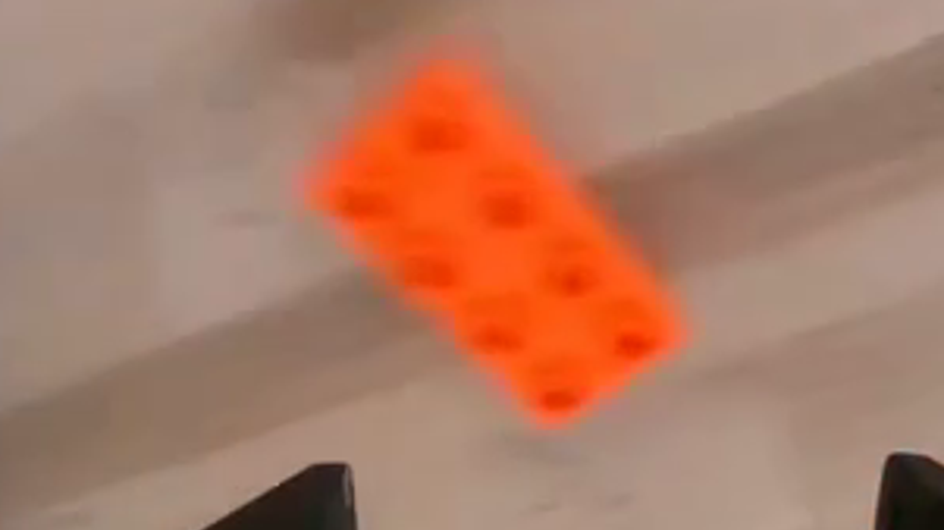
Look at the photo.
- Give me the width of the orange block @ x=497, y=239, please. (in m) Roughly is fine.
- ~0.04 metres
